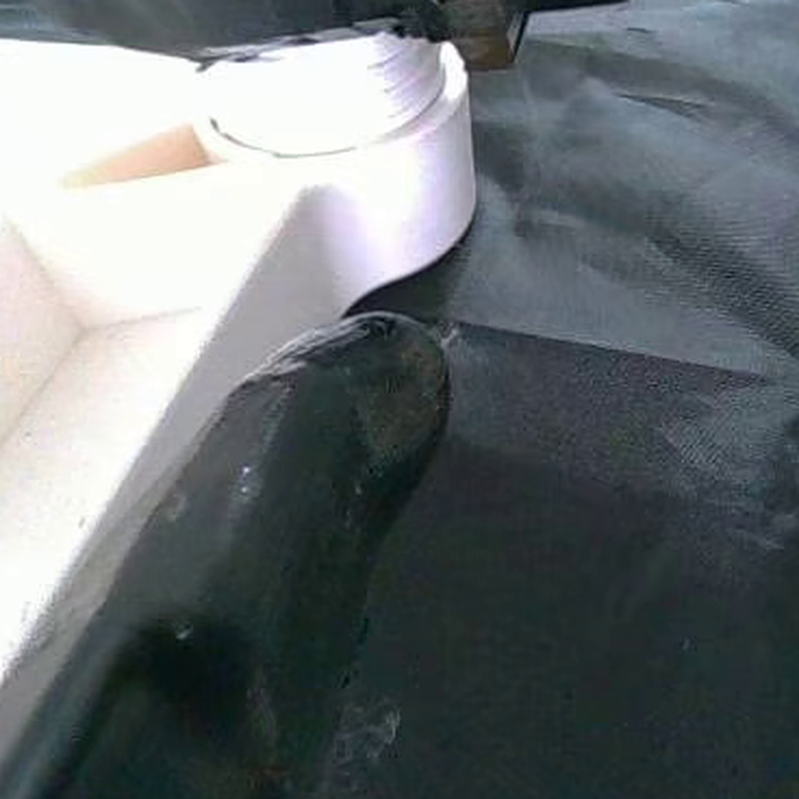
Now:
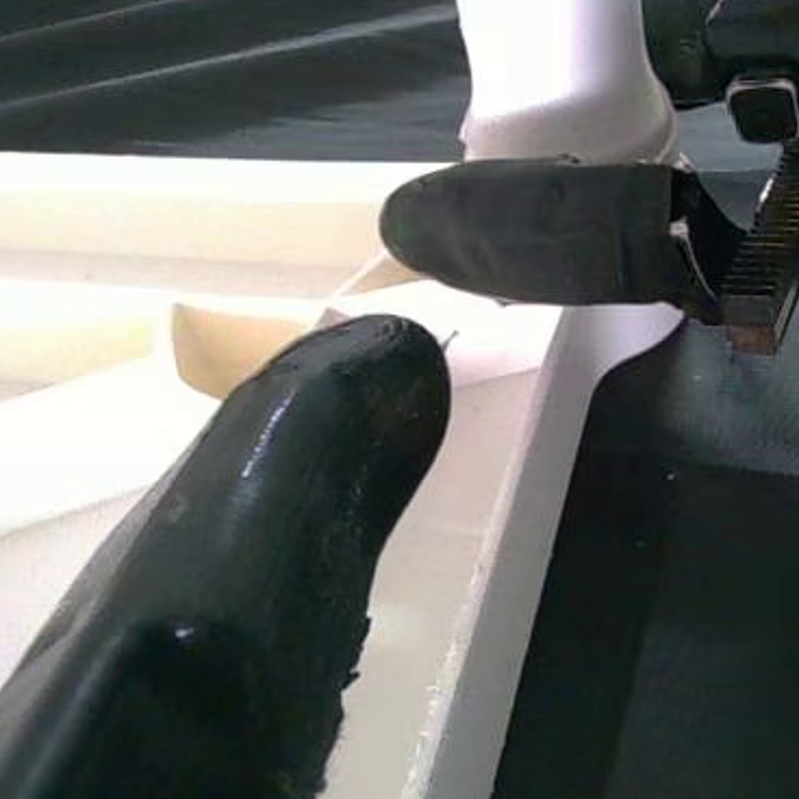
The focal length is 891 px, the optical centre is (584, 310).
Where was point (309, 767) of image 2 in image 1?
on the gripper
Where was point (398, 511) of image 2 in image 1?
on the gripper
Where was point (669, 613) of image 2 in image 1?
hidden
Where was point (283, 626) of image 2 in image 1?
on the gripper
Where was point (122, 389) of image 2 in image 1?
out of view
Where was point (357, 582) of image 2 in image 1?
on the gripper
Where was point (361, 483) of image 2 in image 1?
on the gripper
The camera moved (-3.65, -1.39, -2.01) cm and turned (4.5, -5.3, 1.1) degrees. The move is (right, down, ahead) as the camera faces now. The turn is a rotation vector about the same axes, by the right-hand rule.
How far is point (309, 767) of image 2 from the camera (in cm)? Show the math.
Same point in image 1: it moves with the camera, so can't triangulate
Depth ≈ 6.8 cm
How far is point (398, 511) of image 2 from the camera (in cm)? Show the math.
Same point in image 1: it moves with the camera, so can't triangulate
Depth ≈ 8.4 cm
